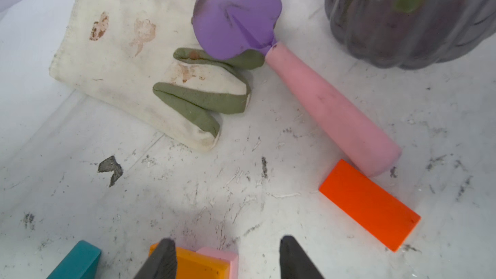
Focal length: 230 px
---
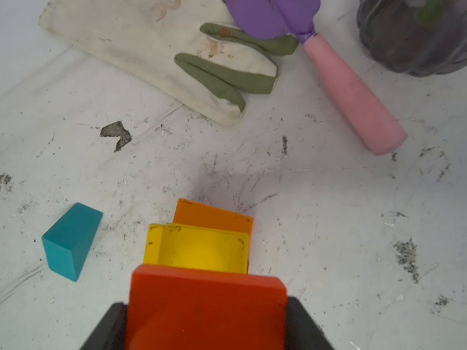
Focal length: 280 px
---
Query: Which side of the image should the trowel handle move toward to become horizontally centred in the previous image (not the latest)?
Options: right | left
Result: left
